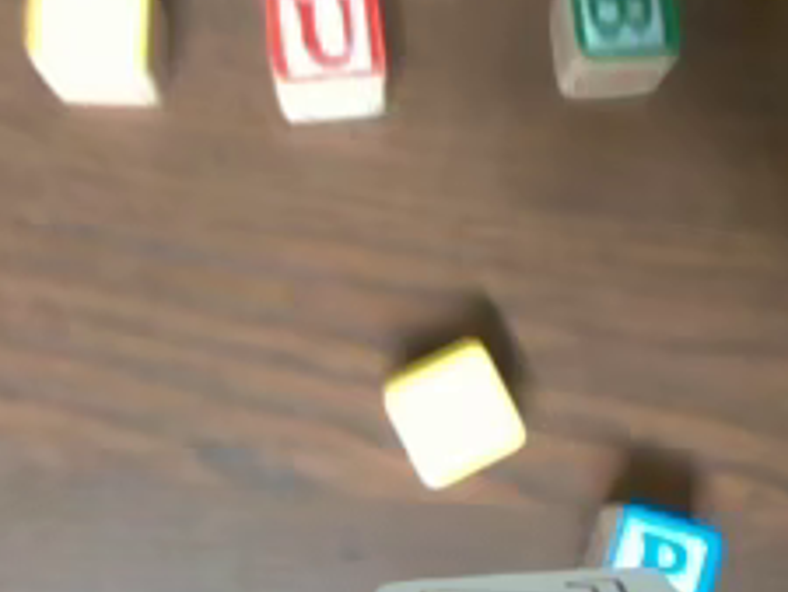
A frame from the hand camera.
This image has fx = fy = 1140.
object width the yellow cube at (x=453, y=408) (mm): 31
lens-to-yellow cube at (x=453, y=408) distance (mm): 307
